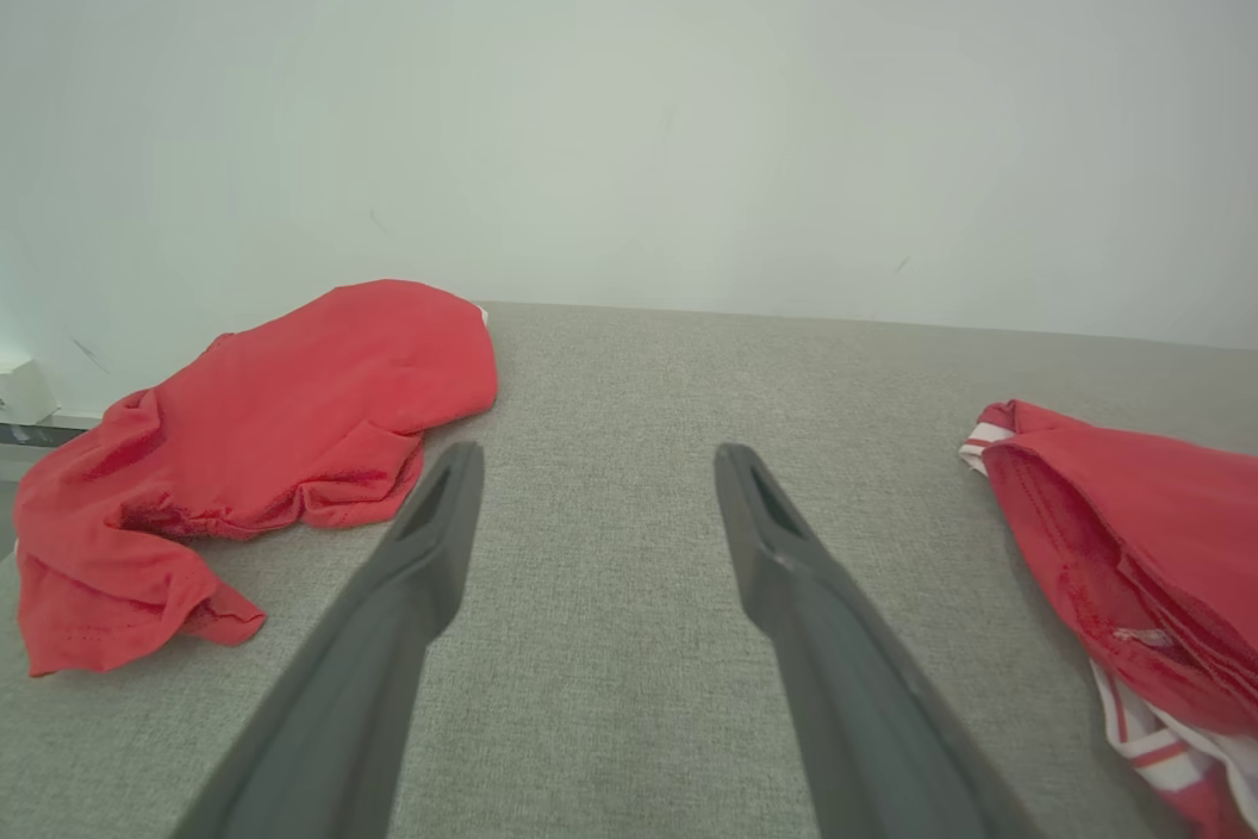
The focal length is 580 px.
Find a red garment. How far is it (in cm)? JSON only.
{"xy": [268, 440], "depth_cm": 29.5}
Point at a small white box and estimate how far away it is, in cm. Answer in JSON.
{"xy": [2, 378], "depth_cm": 77.6}
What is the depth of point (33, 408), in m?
0.822
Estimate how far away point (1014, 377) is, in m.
0.370
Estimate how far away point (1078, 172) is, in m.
0.549
